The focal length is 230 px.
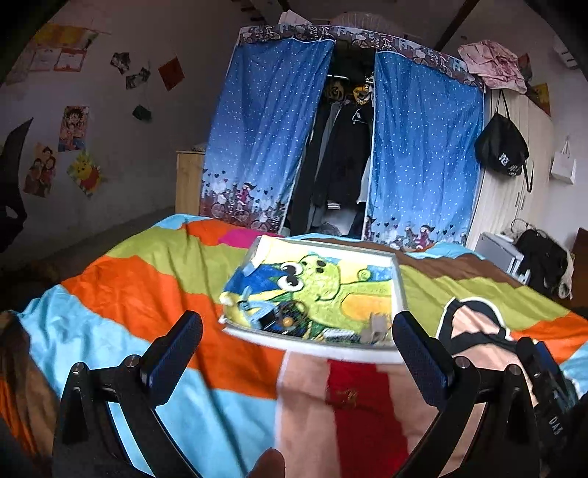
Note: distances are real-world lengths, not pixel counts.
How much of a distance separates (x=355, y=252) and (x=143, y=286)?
0.494 m

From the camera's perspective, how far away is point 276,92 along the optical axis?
40.35 inches

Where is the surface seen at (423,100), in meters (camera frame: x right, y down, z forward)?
(0.692, -0.794, 0.884)

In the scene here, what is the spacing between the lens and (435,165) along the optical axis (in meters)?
0.980

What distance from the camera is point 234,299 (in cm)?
42.0

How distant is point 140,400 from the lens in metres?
0.044

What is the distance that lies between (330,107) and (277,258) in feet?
3.114

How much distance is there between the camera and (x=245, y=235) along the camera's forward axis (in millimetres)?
715

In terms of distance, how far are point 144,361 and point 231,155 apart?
4.407ft

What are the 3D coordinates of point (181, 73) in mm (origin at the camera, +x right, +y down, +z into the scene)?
(-1271, -1943, 1709)

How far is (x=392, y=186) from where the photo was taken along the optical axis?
1081 millimetres

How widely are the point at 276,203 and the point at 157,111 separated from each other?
179.3 centimetres

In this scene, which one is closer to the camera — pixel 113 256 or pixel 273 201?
pixel 113 256

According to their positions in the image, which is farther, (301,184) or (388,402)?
(301,184)

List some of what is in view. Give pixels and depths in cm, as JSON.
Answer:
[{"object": "bedspread", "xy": [154, 287], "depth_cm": 41.5}, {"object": "white tray", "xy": [312, 344], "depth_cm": 37.4}]

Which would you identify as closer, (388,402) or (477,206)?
(388,402)

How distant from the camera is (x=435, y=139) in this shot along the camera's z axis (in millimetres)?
938

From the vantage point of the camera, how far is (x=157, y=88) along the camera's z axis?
152.1 centimetres
